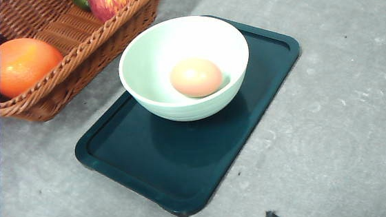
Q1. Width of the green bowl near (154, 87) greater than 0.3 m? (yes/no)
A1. No

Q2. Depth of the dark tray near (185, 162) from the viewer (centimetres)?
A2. 31.9 cm

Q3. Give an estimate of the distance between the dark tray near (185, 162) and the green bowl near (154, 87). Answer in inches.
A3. 4.0 in

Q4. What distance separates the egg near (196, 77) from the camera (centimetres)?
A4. 33.2 cm

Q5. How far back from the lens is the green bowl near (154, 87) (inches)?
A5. 14.0 in

